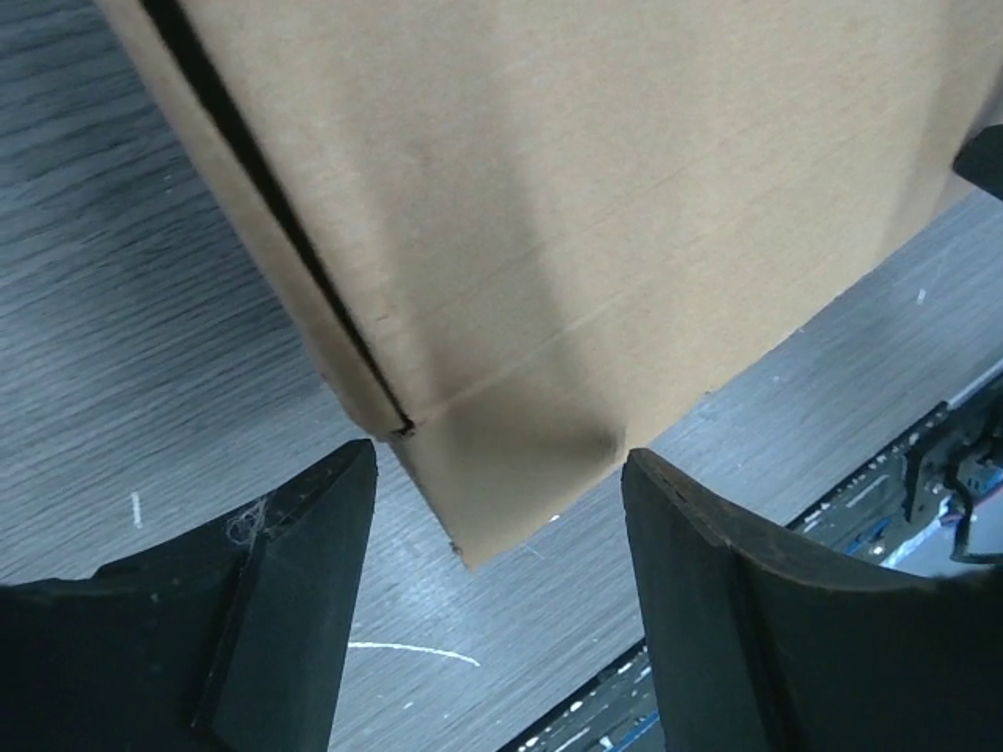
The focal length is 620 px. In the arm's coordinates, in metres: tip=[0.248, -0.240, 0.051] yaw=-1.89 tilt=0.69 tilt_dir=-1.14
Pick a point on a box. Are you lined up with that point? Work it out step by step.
Box: at (530, 223)
Going straight down, the gripper lands at: (493, 448)
Gap right in the image ~ -0.007 m (measured in the arm's xy plane; from this camera angle, the point appears right of the landing spot)
Gap up in the image ~ 0.059 m
Image right, in the arm's axes = (cos(yaw), sin(yaw)) = (cos(-1.89), sin(-1.89)) = (-0.314, -0.949)
Image up, in the arm's axes = (-sin(yaw), cos(yaw)) = (0.949, -0.314)
Move = gap right * image right + gap up * image up = -0.007 * (-0.314, -0.949) + 0.059 * (0.949, -0.314) = (0.058, -0.012) m
Goal = tip + move = (0.248, -0.240) + (0.058, -0.012) = (0.306, -0.252) m
Distance to move = sqrt(0.058**2 + (-0.012)**2) = 0.059 m
Lined up (within 0.02 m)? 0.059 >= 0.02, so no
